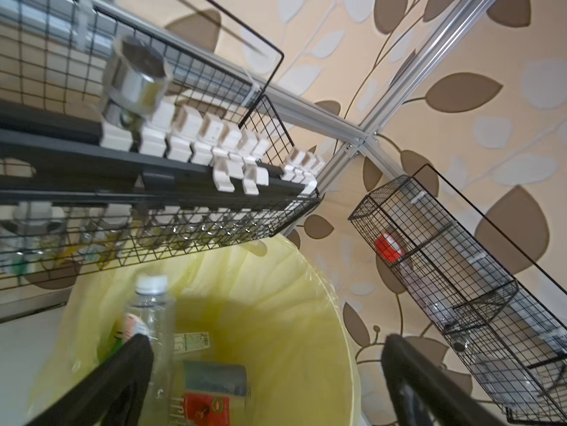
depth of the bag at (296, 295): 13.3 inches
closest to lens, the point at (262, 189) or the point at (60, 315): the point at (262, 189)
extra depth of the point at (447, 207) over the point at (117, 147): 15.8 inches
the point at (165, 143) distance from lens: 4.8 inches
nearer item, the point at (282, 202) vs the point at (241, 45): the point at (282, 202)
